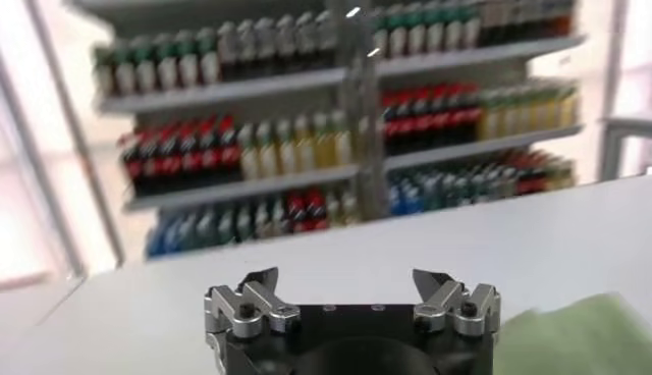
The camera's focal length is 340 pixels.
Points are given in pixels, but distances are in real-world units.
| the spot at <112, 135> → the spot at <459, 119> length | 5 ft. |
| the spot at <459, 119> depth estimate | 4 ft. |
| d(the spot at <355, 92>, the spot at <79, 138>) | 3 ft. |
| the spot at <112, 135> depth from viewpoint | 5 ft. |
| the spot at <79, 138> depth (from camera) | 4 ft. |
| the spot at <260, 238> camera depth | 4 ft. |
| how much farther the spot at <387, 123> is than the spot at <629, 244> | 3 ft. |
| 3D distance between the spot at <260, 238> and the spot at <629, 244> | 4 ft. |
